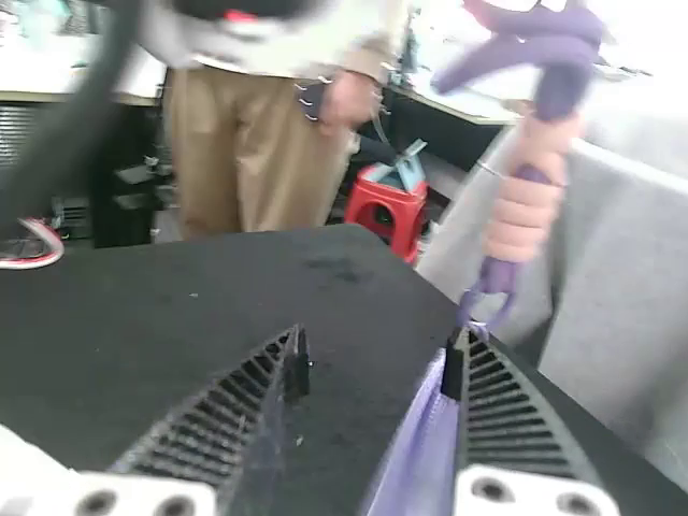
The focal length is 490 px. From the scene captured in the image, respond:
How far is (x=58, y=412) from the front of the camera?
429 mm

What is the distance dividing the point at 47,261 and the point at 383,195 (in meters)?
1.369

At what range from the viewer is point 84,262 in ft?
2.050

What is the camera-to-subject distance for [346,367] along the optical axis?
0.529m

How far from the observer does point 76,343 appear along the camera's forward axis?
504 mm

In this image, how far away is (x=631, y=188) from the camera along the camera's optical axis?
1.998 ft

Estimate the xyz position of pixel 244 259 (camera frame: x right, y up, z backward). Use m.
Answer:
(-0.132, -0.010, -0.686)

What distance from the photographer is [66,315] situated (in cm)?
53.7

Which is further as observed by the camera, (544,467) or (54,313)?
(54,313)

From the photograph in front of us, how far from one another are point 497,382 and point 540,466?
0.023 meters

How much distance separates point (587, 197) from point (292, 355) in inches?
24.53

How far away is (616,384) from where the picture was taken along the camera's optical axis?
26.83 inches

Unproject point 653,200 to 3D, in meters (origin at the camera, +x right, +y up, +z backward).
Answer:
(0.388, 0.064, -0.600)

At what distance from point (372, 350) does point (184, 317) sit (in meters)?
0.220

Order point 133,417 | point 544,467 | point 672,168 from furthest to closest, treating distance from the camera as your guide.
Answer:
point 672,168, point 133,417, point 544,467

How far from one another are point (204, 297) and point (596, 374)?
0.549 metres

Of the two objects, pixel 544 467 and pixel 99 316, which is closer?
pixel 544 467

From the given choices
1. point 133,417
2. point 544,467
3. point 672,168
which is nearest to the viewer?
point 544,467

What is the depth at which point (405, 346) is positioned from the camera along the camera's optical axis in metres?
0.572

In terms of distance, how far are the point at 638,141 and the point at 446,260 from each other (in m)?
0.314

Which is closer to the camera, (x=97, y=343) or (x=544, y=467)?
(x=544, y=467)

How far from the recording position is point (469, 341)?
0.410 feet

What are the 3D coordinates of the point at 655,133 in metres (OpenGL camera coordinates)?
(0.394, 0.147, -0.605)
